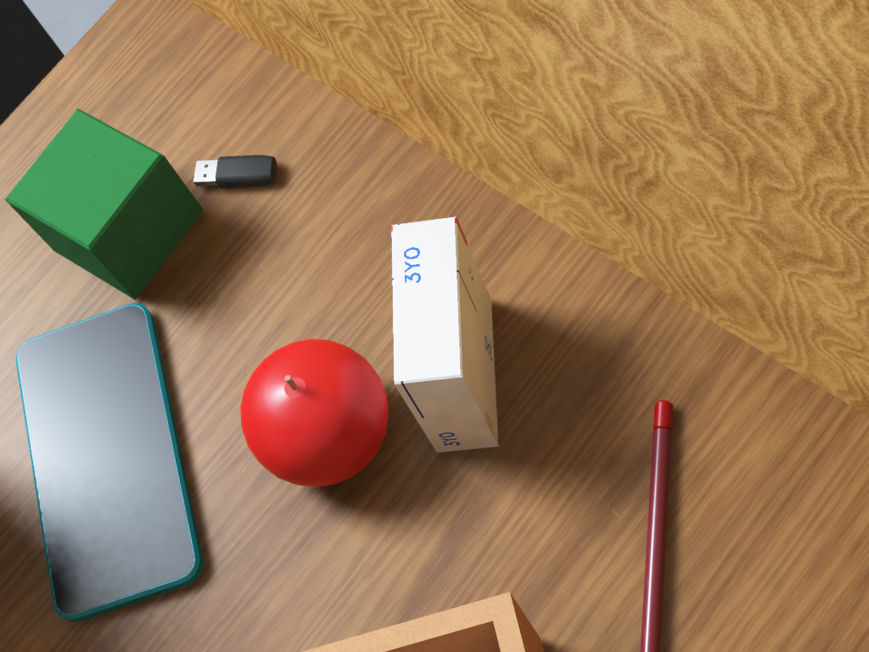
In this photo, of the block near (106, 203) and the box near (443, 335), the more distant one is the block.
The block near (106, 203) and the box near (443, 335) are 18.6 cm apart.
Measured from the camera, the USB stick near (236, 171) is 72.7 cm away.
Seen from the camera, the surface at (176, 227) lies at a depth of 71.9 cm.
